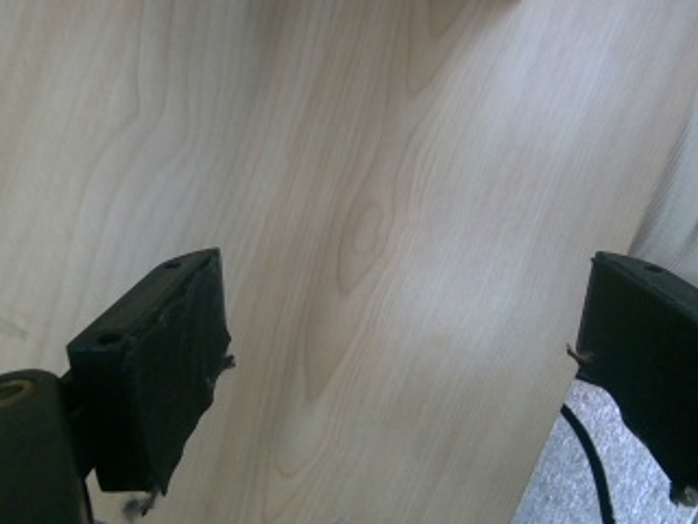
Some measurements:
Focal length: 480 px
What distance separates the point at (402, 258) from the camera? Roughly is fine. Answer: About 9 inches.
What is the distance between the point at (321, 97) and the point at (557, 276), measured point to point? Roughly is fine. Answer: About 6 inches.
Please identify which of the point at (557, 276) and the point at (7, 385) is nearest the camera. Answer: The point at (7, 385).
distance from camera to the point at (480, 302)? Roughly is fine. Answer: About 9 inches.
